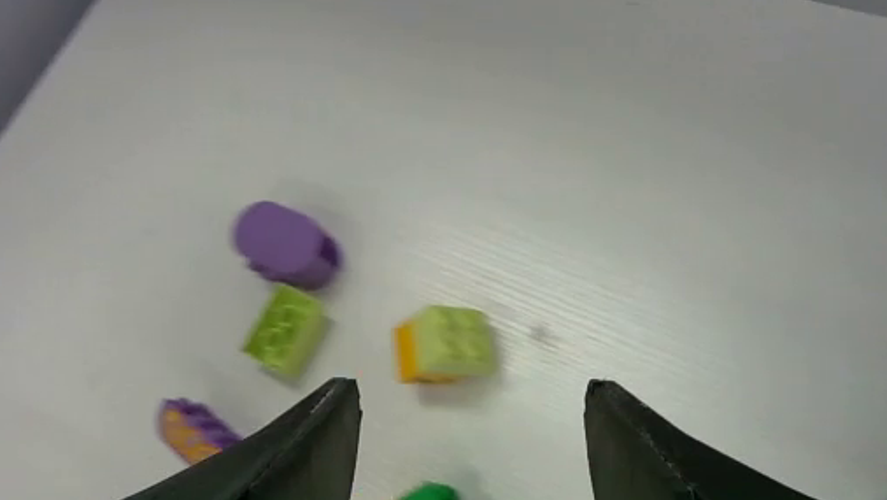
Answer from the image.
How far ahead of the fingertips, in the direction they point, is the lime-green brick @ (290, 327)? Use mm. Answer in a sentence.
The along-axis distance from the fingertips to the lime-green brick @ (290, 327) works out to 169mm.
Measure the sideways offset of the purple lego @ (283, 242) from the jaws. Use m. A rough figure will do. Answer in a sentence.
Compared with the fingertips, the purple lego @ (283, 242) sits off to the side by 0.11m left.
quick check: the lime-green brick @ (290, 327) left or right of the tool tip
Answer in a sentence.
From the hand's current position, the lime-green brick @ (290, 327) is to the left.
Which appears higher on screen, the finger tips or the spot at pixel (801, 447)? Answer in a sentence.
In the frame, the finger tips appear higher than the spot at pixel (801, 447).
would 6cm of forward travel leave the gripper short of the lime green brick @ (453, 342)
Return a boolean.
true
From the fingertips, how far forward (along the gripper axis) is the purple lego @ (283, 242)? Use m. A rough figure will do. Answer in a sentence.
The gripper's remaining advance to be level with the purple lego @ (283, 242) is 0.21m.
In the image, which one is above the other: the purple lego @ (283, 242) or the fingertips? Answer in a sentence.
The purple lego @ (283, 242) appears above the fingertips in the image.
